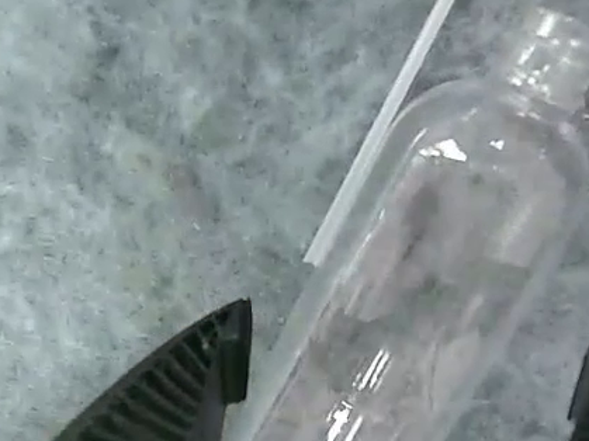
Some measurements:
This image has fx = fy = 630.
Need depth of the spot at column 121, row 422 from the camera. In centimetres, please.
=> Approx. 10.0 cm
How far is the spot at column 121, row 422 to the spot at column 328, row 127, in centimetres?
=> Approx. 9.1 cm
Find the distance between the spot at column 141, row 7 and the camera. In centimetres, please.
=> Approx. 16.5 cm
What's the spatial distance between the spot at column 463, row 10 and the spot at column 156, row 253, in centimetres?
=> Approx. 10.1 cm
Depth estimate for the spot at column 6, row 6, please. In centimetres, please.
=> Approx. 17.0 cm
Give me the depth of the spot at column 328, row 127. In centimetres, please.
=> Approx. 16.3 cm
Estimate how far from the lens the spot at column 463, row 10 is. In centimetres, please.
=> Approx. 15.2 cm
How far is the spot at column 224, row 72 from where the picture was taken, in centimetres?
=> Approx. 16.6 cm
